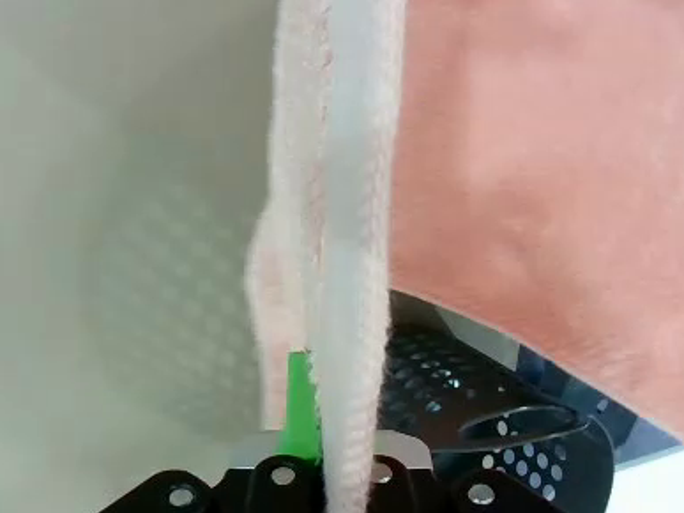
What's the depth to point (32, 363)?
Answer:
49.5 centimeters
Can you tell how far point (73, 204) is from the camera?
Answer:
46.9 centimeters
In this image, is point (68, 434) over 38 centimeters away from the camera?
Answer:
yes
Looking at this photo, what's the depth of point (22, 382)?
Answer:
49.6 centimeters
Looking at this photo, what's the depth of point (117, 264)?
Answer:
49.2 centimeters
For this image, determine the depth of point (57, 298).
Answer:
48.5 centimeters
